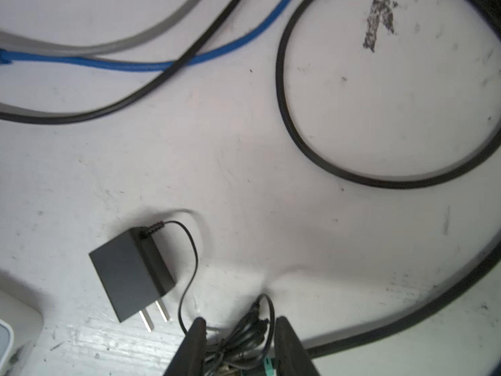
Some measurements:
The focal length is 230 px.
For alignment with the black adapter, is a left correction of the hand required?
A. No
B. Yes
B
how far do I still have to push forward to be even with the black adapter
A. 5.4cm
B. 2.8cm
A
